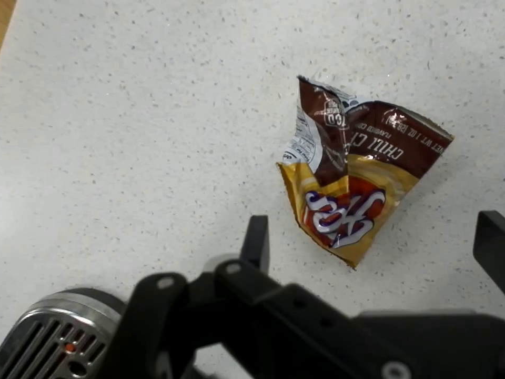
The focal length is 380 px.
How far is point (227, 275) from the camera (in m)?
0.11
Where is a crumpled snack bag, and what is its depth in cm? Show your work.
Position in the image: (380, 173)
Edge pixels: (294, 216), (380, 101)
Apparent span = sqrt((380 - 294)**2 + (216 - 101)**2) = 144 px
Physical span ~ 9.2 cm
Distance = focal length * physical span / apparent span = 380 * 9.2 / 144 = 24.3 cm
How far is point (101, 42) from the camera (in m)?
0.29
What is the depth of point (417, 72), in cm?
25.8
